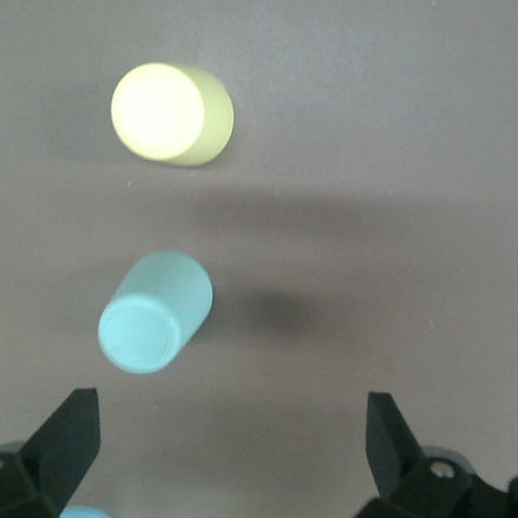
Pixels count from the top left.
### Along the tool's pointing axis, how far past the tip is the yellow plastic cup at (171, 110)? (Unit: cm) Just the number.
12.5

### What left/right and up/down correction puts the yellow plastic cup at (171, 110) dead ahead of the jaws? (Unit: cm) Just the number. Positive means left and down.
4.5, -12.2

### How far the fingers are from the light blue cup at (161, 305)? (Unit: cm) Just the number.
14.9

